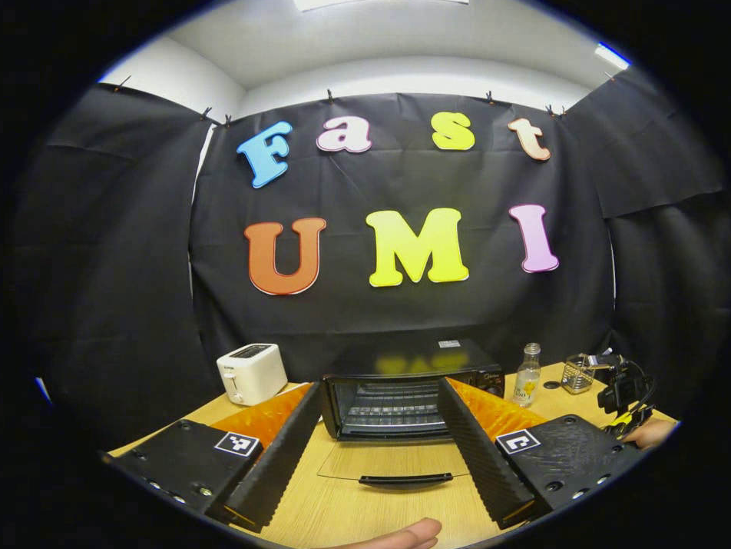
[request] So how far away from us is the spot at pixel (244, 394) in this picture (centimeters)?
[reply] around 49.8 cm
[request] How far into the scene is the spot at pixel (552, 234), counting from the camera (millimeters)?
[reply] around 673 mm
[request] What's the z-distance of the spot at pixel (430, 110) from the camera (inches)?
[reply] around 31.3 in
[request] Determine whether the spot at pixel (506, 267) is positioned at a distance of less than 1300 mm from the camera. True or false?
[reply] true
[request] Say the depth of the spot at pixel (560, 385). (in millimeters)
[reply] around 431 mm
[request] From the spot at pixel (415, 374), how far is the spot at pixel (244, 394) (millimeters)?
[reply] around 443 mm
